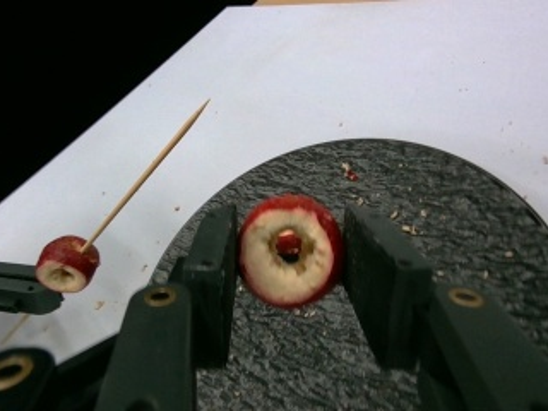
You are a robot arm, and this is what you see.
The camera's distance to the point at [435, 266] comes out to 0.18 meters.
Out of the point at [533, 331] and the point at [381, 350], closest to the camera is the point at [381, 350].
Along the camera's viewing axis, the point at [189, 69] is 0.47 meters out.
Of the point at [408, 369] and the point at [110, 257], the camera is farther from the point at [110, 257].
